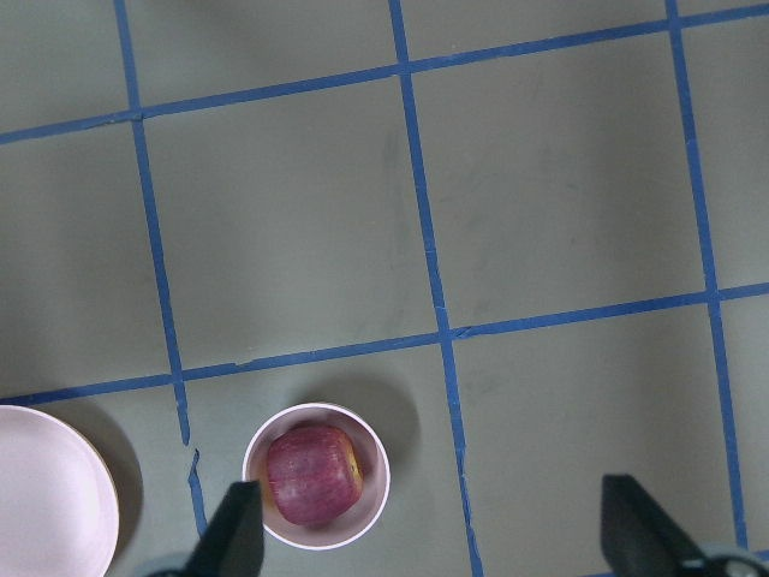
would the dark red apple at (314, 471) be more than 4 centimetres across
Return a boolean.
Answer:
true
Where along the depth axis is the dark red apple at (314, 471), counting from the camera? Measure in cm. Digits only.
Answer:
43.7
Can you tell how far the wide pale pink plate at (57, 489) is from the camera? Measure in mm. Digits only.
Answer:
509
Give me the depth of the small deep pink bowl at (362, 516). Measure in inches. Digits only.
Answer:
18.3
